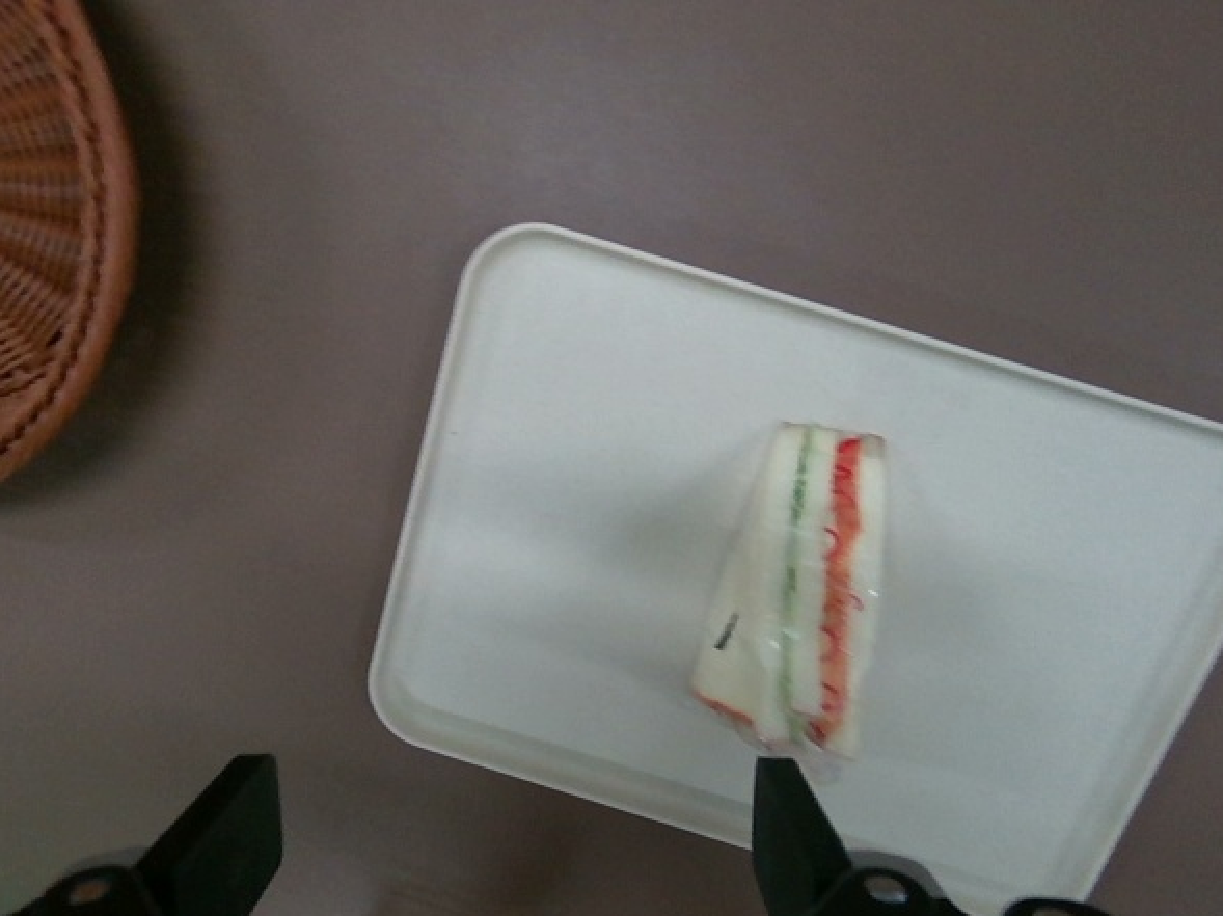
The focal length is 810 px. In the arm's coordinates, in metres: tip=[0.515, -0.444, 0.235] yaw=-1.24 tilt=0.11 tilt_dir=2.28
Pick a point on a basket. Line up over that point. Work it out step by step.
Basket: at (21, 150)
Spot straight below the gripper: (605, 518)
Error right in the image: about -0.262 m
Error up in the image: about 0.173 m
Image right, in the arm's axes = (cos(yaw), sin(yaw)) = (cos(-1.24), sin(-1.24)) = (0.325, -0.946)
Image up, in the arm's axes = (-sin(yaw), cos(yaw)) = (0.946, 0.325)
Move = error right * image right + error up * image up = -0.262 * (0.325, -0.946) + 0.173 * (0.946, 0.325) = (0.079, 0.304) m
Goal = tip + move = (0.515, -0.444) + (0.079, 0.304) = (0.594, -0.140) m
Length of the move = sqrt(0.079^2 + 0.304^2) = 0.314 m
Lined up to begin with (within 0.02 m)? 0.314 >= 0.02, so no
